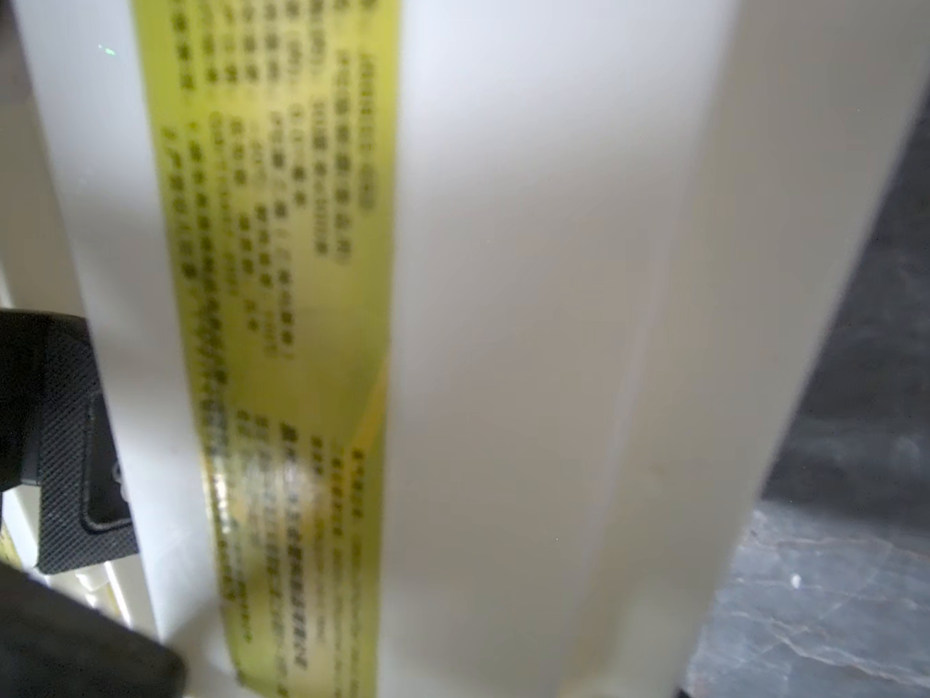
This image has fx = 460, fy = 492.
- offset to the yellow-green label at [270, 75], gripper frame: left 2 cm, up 10 cm, back 1 cm
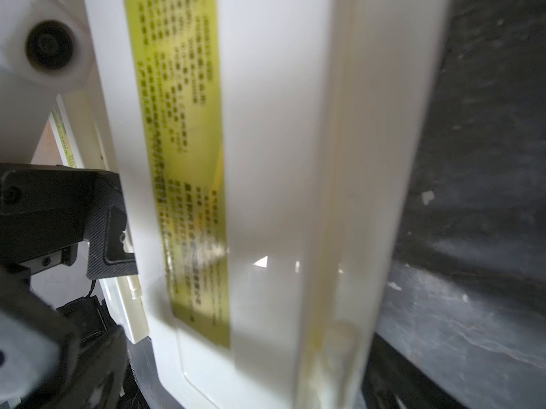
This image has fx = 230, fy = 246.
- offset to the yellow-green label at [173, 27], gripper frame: left 2 cm, up 10 cm, forward 1 cm
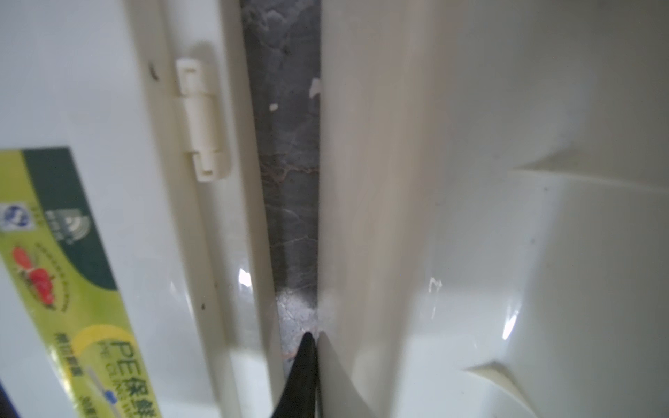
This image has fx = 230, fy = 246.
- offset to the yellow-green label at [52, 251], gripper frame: left 7 cm, up 5 cm, back 1 cm
